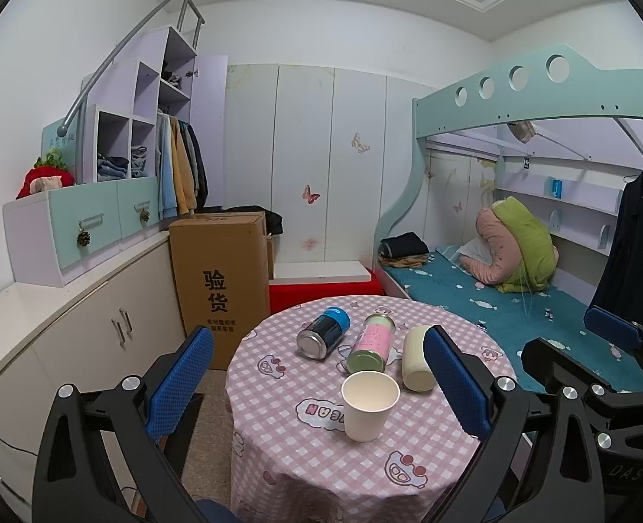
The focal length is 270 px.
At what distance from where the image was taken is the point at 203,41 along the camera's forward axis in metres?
1.30

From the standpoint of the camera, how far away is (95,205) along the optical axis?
648mm

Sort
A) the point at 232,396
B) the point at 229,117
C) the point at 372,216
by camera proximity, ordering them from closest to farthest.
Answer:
the point at 232,396 → the point at 229,117 → the point at 372,216

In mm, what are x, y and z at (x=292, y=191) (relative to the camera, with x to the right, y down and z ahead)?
(-202, -479, 1787)

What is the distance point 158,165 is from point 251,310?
34.41 inches

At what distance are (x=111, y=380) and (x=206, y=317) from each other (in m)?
0.66

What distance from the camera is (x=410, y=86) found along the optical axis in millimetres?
1633

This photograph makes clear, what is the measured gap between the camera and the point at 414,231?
199.0cm

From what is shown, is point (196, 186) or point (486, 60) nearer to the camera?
point (196, 186)

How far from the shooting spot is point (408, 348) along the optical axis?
0.42 meters

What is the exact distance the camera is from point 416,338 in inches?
16.79

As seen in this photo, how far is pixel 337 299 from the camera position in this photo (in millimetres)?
723

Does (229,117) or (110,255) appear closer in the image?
(110,255)

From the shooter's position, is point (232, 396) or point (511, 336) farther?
point (511, 336)

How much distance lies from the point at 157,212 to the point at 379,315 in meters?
1.16

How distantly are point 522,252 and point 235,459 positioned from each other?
1.72m

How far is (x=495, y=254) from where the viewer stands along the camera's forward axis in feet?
4.68

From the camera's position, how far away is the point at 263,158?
5.528 ft

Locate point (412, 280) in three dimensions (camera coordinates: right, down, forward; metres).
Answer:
(0.545, 0.118, 1.535)

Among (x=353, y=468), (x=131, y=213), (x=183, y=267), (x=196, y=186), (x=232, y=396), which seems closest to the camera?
(x=353, y=468)

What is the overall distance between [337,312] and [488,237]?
1491mm

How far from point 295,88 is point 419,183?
113.9 cm

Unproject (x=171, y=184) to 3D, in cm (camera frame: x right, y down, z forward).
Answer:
(-74.8, -37.7, 113.9)
